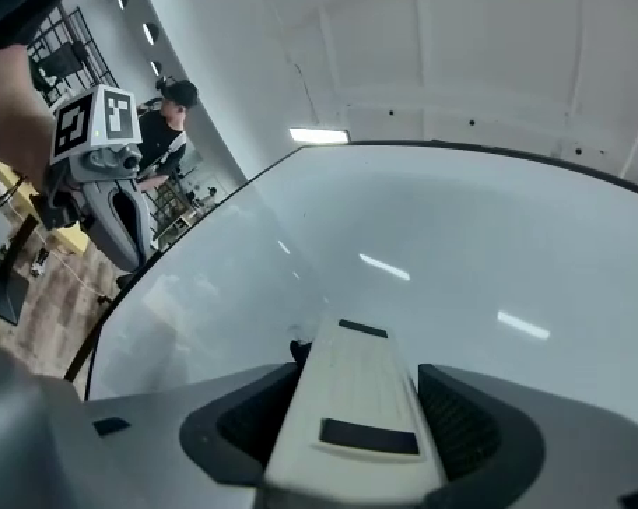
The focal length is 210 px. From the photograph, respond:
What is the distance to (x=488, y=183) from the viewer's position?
21.6 centimetres

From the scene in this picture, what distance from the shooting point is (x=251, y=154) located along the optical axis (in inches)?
165.48

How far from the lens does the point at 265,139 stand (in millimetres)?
3977

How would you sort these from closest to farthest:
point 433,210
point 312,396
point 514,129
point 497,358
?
point 312,396 < point 497,358 < point 433,210 < point 514,129

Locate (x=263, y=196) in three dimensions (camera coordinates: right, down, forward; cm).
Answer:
(-13.4, -13.8, 50.4)

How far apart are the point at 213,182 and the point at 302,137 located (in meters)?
3.652

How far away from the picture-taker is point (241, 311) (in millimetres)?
250

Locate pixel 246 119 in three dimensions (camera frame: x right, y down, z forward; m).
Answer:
(-1.359, -2.418, 3.492)

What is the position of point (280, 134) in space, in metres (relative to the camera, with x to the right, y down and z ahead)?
(-0.812, -2.358, 3.962)

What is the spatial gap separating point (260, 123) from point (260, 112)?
0.230 meters

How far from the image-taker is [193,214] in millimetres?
5130

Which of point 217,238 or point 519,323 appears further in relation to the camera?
point 217,238

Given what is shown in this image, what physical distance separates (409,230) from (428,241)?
0.098 feet

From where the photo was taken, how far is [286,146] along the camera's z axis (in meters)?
4.221

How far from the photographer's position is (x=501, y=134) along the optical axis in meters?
1.511

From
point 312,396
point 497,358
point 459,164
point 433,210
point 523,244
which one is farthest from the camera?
point 459,164

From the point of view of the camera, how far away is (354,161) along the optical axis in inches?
16.77

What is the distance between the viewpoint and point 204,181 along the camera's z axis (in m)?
5.449

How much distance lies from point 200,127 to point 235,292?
16.019 feet

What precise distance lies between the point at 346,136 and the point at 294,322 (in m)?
2.498

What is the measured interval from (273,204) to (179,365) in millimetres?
326

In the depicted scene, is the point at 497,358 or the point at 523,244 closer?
the point at 497,358
